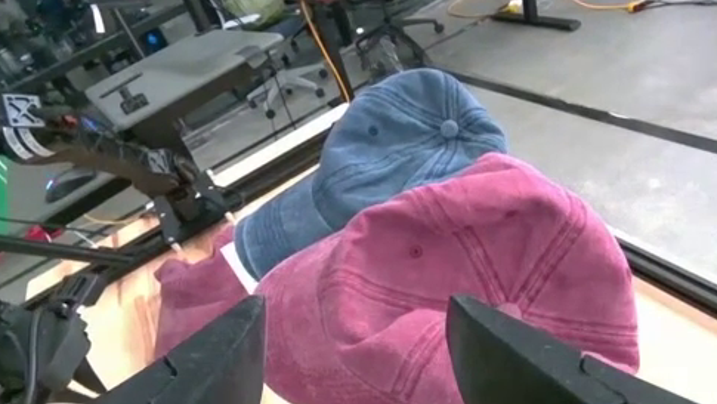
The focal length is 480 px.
Determine the axial distance between the fingertips and the brim located at (284, 228).
(A) 30.2 cm (B) 19.4 cm (C) 12.5 cm (D) 47.0 cm
=> (A) 30.2 cm
Which do the jaws come closer to, the maroon cap located at (488, 236) or the blue hat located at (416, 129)?
(A) the blue hat (B) the maroon cap
=> (B) the maroon cap
so is the brim located at (284, 228) left of the tool tip or what
(A) Yes (B) No
=> (A) Yes
